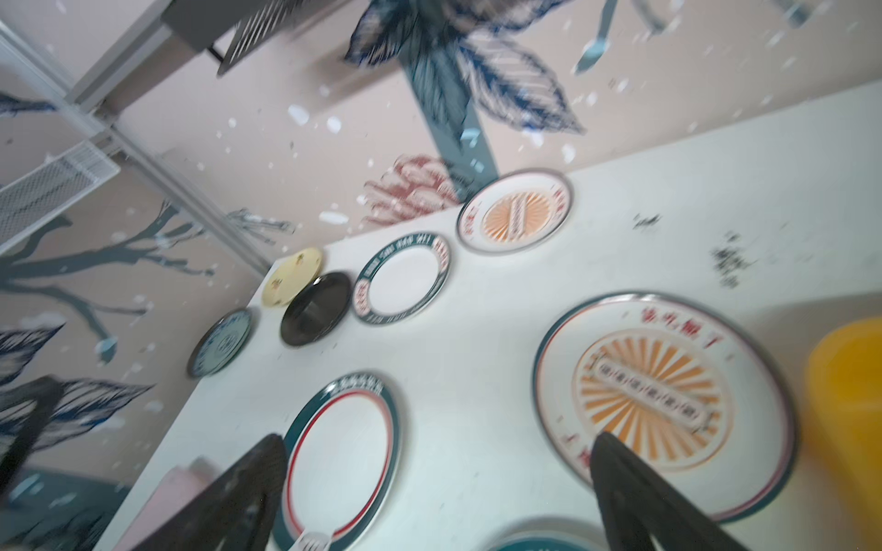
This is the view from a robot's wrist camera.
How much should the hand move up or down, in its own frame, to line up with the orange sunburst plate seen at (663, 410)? down: 4.9 inches
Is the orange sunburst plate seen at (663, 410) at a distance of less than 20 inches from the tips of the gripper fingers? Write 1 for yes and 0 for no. 1
